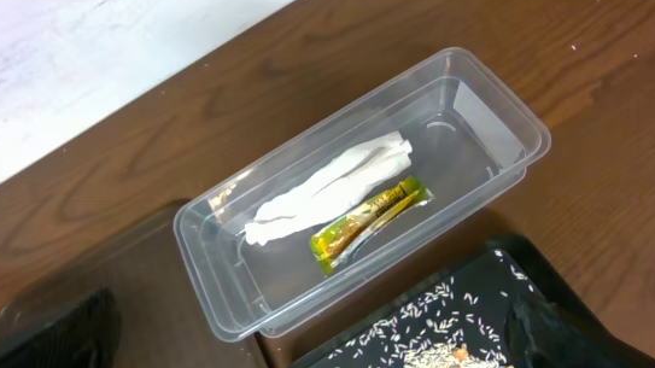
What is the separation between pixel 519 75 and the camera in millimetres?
460

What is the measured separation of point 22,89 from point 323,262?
0.409m

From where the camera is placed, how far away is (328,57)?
511 millimetres

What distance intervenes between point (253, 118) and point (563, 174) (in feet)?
1.169

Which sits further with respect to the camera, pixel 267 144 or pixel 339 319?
pixel 267 144

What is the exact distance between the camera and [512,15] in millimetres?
489

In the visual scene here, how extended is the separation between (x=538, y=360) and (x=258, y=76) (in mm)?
490

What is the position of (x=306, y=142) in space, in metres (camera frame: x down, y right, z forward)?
(-0.041, -0.021, 0.387)

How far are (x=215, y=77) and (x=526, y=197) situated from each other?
41.1cm

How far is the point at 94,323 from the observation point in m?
0.082

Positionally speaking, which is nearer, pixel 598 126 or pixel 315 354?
pixel 315 354

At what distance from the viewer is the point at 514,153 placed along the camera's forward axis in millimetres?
363

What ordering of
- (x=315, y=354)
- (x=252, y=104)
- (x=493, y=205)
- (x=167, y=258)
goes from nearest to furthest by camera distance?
(x=315, y=354) < (x=493, y=205) < (x=167, y=258) < (x=252, y=104)

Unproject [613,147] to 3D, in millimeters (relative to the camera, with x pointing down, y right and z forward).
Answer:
(-37, 294, 415)

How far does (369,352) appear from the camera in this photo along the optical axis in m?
0.380

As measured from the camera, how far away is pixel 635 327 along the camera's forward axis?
1.180ft

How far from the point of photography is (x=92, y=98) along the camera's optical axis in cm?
50.2

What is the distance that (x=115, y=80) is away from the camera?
0.499m

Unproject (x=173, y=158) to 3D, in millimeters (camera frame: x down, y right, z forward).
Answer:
(-33, -201, 498)

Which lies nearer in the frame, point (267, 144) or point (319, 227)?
point (319, 227)

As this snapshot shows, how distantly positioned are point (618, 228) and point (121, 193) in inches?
21.95

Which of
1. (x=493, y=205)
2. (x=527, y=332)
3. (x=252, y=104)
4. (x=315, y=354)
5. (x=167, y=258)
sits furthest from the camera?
(x=252, y=104)

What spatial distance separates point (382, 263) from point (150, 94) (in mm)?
395
